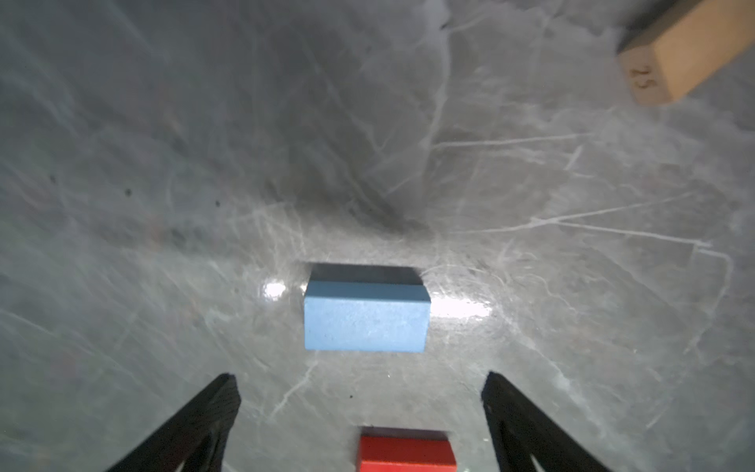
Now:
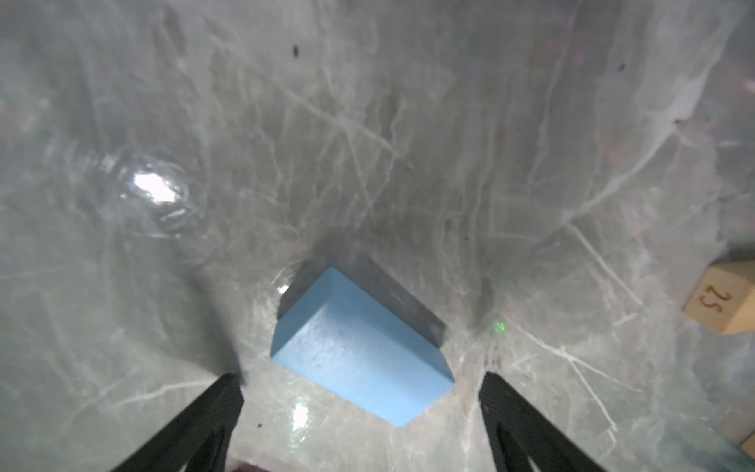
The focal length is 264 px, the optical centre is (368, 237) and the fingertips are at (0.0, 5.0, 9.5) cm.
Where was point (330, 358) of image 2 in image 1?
[333, 331]
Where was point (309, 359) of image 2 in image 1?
[324, 337]
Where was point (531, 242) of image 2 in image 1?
[418, 176]
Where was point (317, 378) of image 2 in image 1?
[348, 346]
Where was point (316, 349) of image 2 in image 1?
[322, 330]
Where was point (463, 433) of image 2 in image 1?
[512, 334]
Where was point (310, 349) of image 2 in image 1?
[319, 332]
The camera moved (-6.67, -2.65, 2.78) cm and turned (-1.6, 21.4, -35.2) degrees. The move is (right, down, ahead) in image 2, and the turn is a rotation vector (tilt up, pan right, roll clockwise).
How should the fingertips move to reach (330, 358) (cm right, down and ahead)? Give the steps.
Same point in image 1: (333, 331)
Lens distortion: small
Without the rotation = (333, 331) rotated by (1.6, -21.4, 35.2) degrees = (172, 262)
Shift in x = 172 - 330 = -158 px
Pixels from centre = 172 - 368 = -196 px
Depth = (focal length × move right - pixels from centre × move ahead) / shift = (264 × (-6.67) - (-196) × 2.78) / (-158) = (-1760.88 - (-544.88)) / (-158) = -1216 / (-158) = 7.7 cm
Right of the camera ≈ -1.1 cm
Down from the camera ≈ 3.3 cm
Offset = (right, down, depth) - fingertips = (-1.1, 3.3, 7.7) - (0.0, 5.0, 9.5) = (-1.1, -1.7, -1.8) cm
Would closing now pinch that exact spot? no
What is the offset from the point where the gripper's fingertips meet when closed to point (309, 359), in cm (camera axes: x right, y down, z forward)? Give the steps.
Same point in image 1: (324, 337)
Lens distortion: small
Without the rotation = (324, 337) rotated by (1.6, -21.4, 35.2) degrees = (157, 263)
Shift in x = 157 - 309 = -152 px
Pixels from centre = 157 - 368 = -211 px
Depth = (focal length × move right - pixels from centre × move ahead) / shift = (264 × (-6.67) - (-211) × 2.78) / (-152) = (-1760.88 - (-586.58)) / (-152) = -1174.3 / (-152) = 7.7 cm
Right of the camera ≈ -1.7 cm
Down from the camera ≈ 3.3 cm
Offset = (right, down, depth) - fingertips = (-1.7, 3.3, 7.7) - (0.0, 5.0, 9.5) = (-1.7, -1.7, -1.8) cm
Would closing now pinch that exact spot? no
